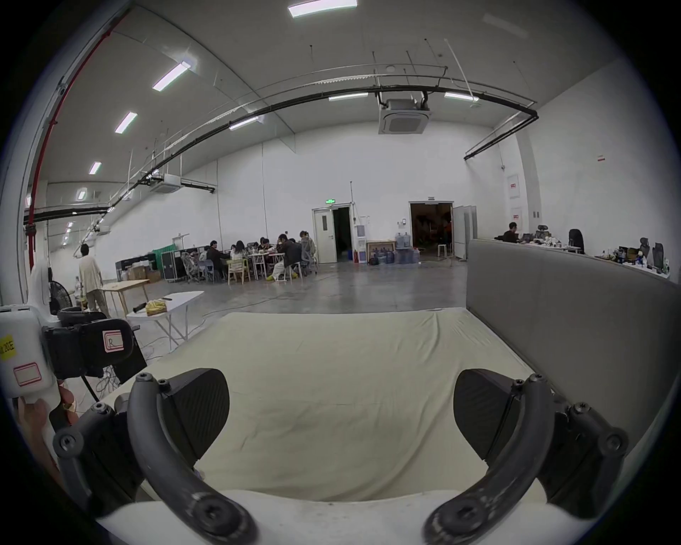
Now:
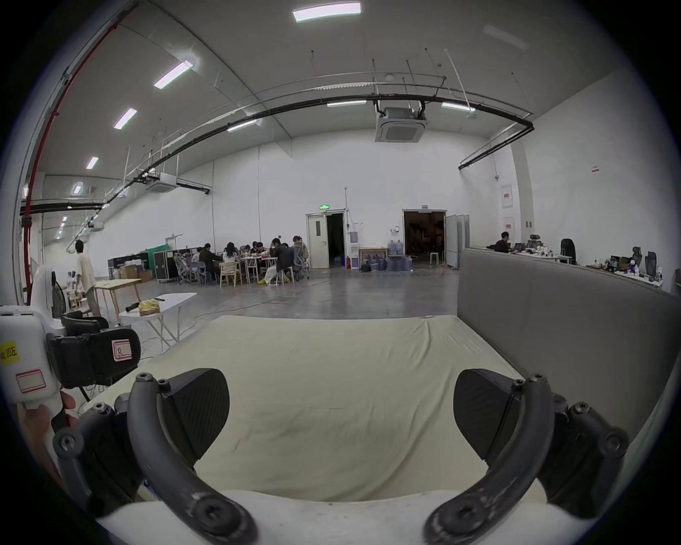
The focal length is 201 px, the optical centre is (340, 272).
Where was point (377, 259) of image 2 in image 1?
[385, 252]
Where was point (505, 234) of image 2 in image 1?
[513, 225]
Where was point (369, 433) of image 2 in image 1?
[377, 429]
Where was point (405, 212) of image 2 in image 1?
[412, 204]
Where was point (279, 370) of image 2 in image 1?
[287, 366]
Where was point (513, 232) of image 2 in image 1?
[520, 222]
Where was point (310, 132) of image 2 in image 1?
[313, 127]
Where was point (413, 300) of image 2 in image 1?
[422, 293]
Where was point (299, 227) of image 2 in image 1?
[306, 222]
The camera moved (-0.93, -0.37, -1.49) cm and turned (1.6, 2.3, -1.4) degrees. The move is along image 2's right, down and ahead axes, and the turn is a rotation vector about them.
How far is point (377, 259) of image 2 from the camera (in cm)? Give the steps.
In image 1: (385, 252)
Lens distortion: small
Corrected for the turn = (385, 252) rotated by (-1.6, -2.3, 1.4) degrees = (377, 259)
Disparity in x = 377 − 377 = 0 px, too small to triangulate
Estimated depth ≈ 652.9 cm
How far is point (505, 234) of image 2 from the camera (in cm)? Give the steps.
In image 1: (513, 225)
Lens distortion: too large to triangulate
Estimated depth ≈ 376.7 cm
